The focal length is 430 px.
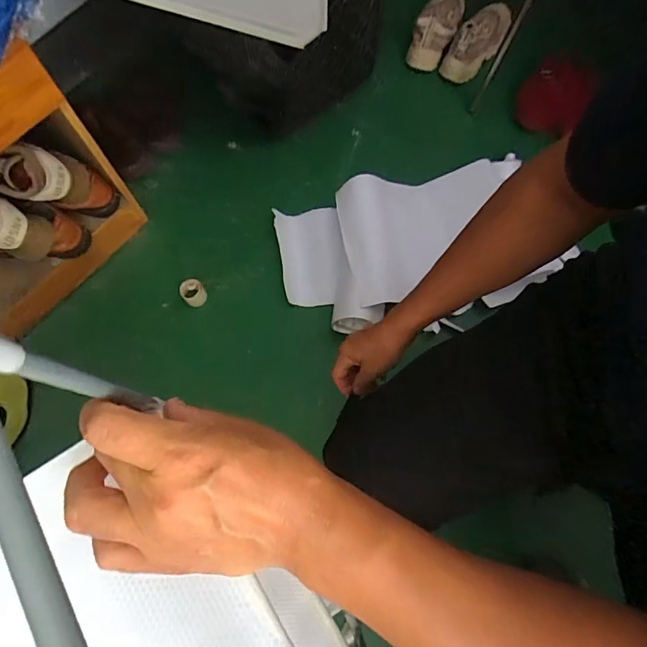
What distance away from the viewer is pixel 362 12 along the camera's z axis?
939mm

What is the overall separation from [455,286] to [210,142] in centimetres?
84.9

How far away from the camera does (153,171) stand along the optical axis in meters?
1.046

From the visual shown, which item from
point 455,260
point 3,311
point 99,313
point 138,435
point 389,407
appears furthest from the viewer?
point 99,313

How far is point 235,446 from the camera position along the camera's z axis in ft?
0.757

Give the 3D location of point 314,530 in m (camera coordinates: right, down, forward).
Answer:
(-0.005, 0.111, 0.230)

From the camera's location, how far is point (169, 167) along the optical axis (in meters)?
1.061

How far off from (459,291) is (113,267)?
81.6 cm

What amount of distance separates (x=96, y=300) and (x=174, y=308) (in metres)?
0.172

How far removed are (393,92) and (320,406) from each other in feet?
2.683

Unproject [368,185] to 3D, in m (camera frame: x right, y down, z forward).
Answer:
(0.095, -0.292, 0.918)

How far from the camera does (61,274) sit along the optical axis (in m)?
0.921

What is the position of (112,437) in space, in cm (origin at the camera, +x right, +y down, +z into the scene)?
(-10.5, 5.7, 21.2)

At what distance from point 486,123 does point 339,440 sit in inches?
36.50

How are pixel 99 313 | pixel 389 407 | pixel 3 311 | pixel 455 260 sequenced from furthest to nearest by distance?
pixel 99 313 → pixel 3 311 → pixel 389 407 → pixel 455 260

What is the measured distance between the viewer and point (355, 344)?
1.949ft

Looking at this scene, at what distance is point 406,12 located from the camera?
1.083 m

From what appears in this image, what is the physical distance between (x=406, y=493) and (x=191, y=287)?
0.594 m

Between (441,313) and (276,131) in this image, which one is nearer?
(441,313)

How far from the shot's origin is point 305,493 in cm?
23.6

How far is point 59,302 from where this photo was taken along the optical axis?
0.932 metres

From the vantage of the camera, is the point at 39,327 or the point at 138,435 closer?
the point at 138,435

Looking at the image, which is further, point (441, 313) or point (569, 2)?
point (569, 2)
